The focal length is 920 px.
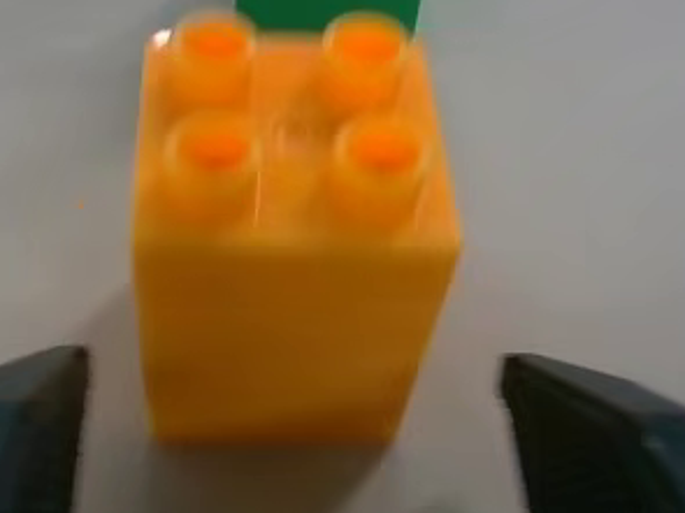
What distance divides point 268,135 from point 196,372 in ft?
0.090

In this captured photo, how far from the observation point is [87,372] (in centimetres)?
10.6

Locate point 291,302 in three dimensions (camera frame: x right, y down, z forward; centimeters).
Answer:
(-0.5, 0.5, 9.3)

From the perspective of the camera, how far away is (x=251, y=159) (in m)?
0.088

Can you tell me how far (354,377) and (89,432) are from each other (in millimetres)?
34

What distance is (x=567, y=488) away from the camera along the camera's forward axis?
0.090m

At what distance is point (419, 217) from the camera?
0.088 metres

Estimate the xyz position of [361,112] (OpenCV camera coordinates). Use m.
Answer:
(0.002, -0.015, 0.100)

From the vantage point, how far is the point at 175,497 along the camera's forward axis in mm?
106

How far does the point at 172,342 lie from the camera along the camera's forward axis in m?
0.097

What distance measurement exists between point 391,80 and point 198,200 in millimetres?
26

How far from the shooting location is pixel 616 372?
4.76 inches

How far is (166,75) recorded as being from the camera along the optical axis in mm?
100

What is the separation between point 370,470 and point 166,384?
2.7cm

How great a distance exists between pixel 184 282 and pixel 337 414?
27mm

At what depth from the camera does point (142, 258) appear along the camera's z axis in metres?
0.088

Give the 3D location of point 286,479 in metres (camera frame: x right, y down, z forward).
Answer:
(-0.007, 0.027, 0.109)
